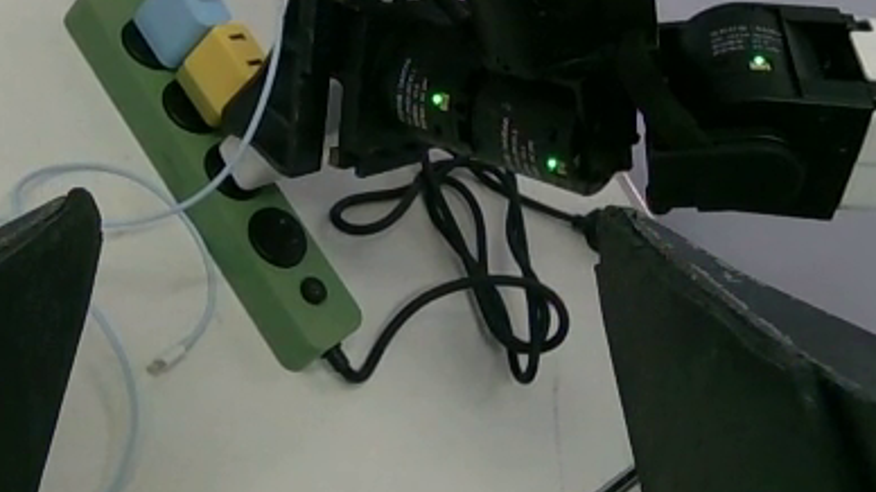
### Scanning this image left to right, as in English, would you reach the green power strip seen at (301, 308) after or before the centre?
Before.

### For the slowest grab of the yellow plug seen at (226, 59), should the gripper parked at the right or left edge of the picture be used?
Right.

